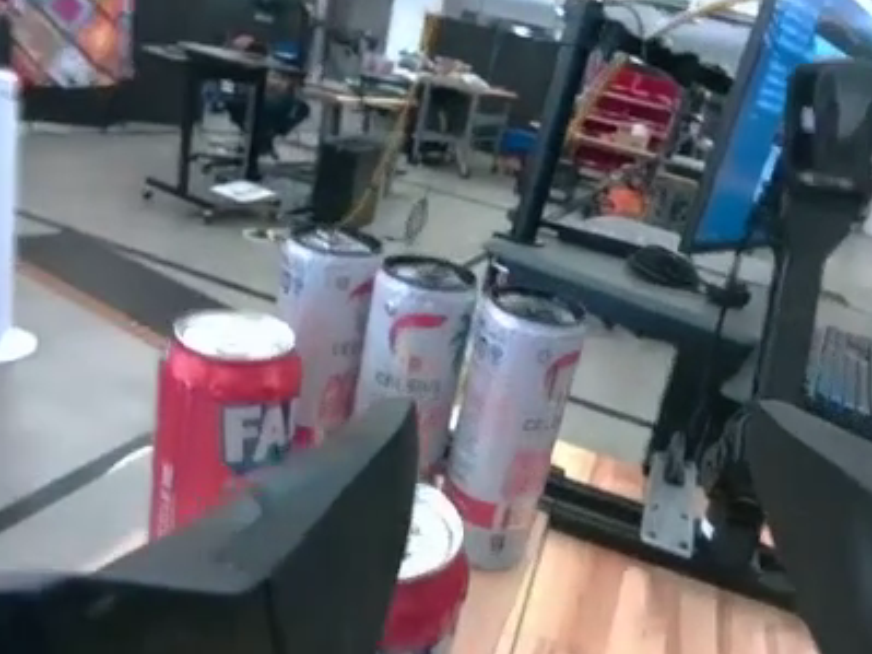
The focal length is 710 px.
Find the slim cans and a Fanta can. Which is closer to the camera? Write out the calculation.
Slim cans: at (418, 355), depth ≈ 37.8 cm
Fanta can: at (226, 431), depth ≈ 31.7 cm
Compare the depths: 31.7 < 37.8
Answer: Fanta can
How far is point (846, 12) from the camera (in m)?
1.030
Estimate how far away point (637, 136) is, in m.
5.352
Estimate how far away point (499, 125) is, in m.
5.728
